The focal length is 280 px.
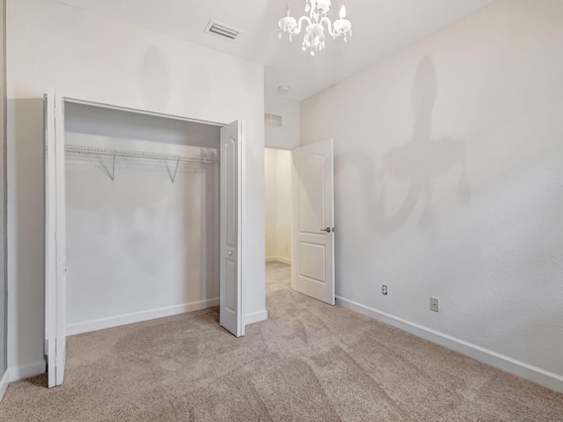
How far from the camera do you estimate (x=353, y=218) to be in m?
3.63

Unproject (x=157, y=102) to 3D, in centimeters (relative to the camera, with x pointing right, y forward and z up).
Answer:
(-121, 283, 106)

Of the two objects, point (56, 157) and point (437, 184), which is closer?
point (56, 157)

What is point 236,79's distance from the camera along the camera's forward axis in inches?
128

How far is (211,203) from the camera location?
3798 millimetres

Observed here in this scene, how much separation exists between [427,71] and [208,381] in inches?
133

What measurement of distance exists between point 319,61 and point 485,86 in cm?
173

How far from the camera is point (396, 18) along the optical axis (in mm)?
2516

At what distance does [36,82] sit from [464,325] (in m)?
4.16

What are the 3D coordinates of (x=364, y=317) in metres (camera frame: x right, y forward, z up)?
(1.00, 3.37, -1.28)

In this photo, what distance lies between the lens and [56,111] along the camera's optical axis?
211cm

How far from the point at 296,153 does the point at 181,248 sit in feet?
7.09

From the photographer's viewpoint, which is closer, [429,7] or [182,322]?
[429,7]

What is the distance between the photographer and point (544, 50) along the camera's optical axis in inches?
80.2

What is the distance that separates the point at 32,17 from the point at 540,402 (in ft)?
15.5

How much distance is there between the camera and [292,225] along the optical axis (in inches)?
177

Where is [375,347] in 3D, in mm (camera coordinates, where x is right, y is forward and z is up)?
(882, 2628, -1277)

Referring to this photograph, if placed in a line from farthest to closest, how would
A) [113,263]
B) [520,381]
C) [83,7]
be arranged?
[113,263] > [83,7] > [520,381]

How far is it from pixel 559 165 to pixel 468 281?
1.13m

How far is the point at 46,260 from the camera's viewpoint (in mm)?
2195

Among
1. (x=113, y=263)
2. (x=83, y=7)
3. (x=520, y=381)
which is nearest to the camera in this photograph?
(x=520, y=381)

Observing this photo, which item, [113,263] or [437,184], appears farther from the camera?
[113,263]

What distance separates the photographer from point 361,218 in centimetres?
352
